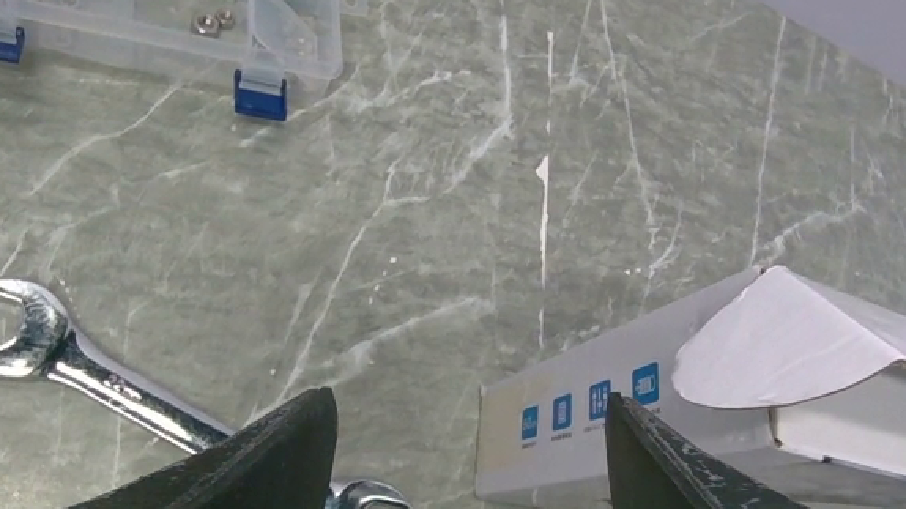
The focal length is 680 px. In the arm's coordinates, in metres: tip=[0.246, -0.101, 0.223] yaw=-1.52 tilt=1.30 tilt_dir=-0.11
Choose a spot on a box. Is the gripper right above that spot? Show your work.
Box: at (873, 413)
Where the gripper would land: (263, 504)
Offset right in the picture ≈ 0.153 m
Offset up in the picture ≈ 0.019 m
Picture right, in the arm's axes = (cos(yaw), sin(yaw)) = (cos(-1.52), sin(-1.52)) = (0.051, -0.999)
Picture up, in the arm's axes = (-sin(yaw), cos(yaw)) = (0.999, 0.051)
Move = offset right × picture right + offset up × picture up = 0.153 × (0.051, -0.999) + 0.019 × (0.999, 0.051) = (0.027, -0.152) m
Goal = tip + move = (0.246, -0.101) + (0.027, -0.152) = (0.273, -0.253) m
Distance to move = √(0.027² + (-0.152)²) = 0.154 m
Lined up (within 0.02 m)? 0.154 ≥ 0.02, so no
